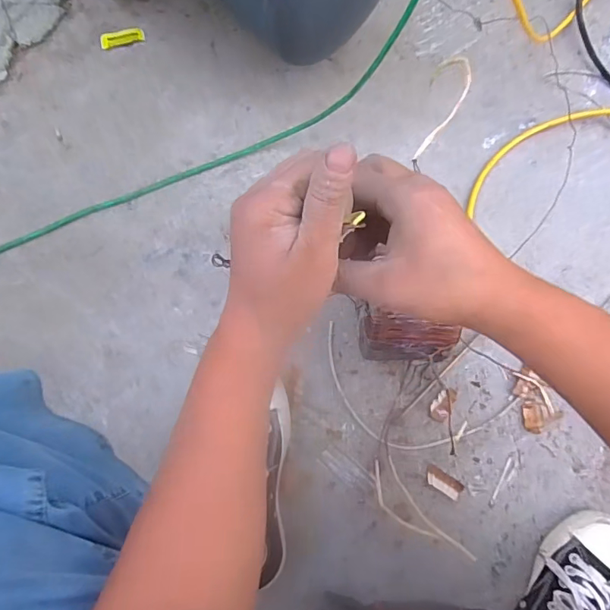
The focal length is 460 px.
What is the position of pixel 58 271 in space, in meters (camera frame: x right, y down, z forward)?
(-0.341, -0.046, 0.632)

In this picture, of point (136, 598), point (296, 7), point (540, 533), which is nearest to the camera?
point (136, 598)

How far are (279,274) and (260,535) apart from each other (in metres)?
0.155

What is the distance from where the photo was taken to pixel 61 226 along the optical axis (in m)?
0.636

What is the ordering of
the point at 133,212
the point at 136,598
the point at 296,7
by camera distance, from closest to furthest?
the point at 136,598
the point at 296,7
the point at 133,212

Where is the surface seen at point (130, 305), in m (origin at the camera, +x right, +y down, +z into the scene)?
(-0.239, 0.001, 0.624)

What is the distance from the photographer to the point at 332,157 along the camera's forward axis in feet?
0.750

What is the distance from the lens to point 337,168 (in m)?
0.230

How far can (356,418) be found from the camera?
1.981 ft

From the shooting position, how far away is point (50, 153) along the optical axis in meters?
0.660

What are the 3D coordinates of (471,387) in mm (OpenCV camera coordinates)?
(224, 111, 616)

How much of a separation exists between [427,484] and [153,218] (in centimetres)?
52.2

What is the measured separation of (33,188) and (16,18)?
0.264 metres

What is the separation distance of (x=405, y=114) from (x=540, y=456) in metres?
0.523

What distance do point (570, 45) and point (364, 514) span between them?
0.767m

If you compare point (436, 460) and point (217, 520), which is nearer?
point (217, 520)

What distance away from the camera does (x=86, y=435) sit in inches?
16.70

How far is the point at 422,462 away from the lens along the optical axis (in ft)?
1.942

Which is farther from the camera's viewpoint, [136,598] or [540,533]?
[540,533]

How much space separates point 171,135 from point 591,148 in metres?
0.630

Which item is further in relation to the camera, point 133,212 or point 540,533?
point 133,212

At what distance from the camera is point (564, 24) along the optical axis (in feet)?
2.356

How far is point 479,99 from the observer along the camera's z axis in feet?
2.305
